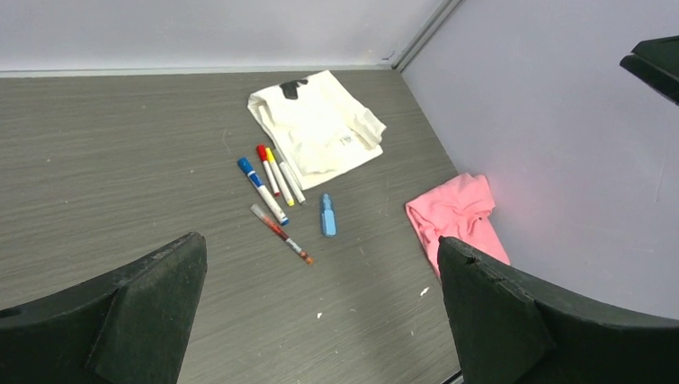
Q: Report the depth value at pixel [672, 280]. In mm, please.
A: 722
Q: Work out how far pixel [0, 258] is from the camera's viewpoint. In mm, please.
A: 473
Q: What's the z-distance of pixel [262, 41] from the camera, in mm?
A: 789
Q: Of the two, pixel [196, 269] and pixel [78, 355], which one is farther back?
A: pixel [196, 269]
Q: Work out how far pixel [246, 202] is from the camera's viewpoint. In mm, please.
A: 672
